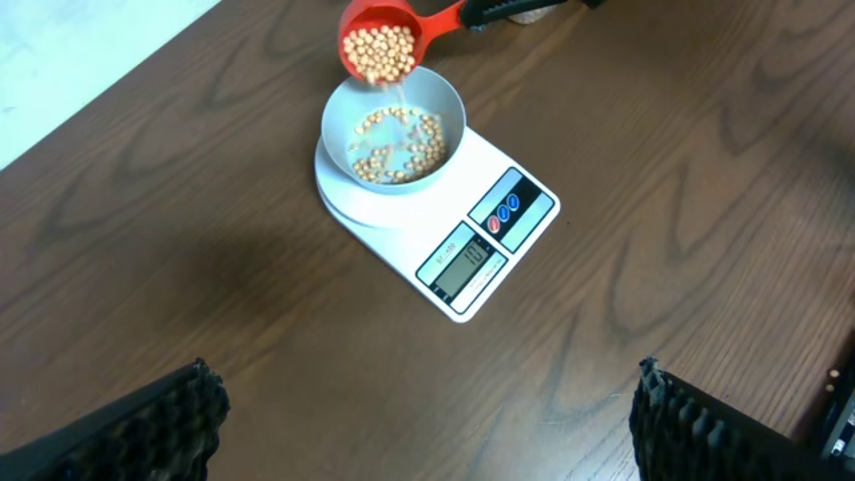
For the fingertips to be even with the white scale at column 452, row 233, the arm must advance 11.3 inches.
The lateral shift required before the jaws line up with the display is 1.4 inches right.
In the gripper's forward direction, the gap from the tips to the display measures 10.7 inches.
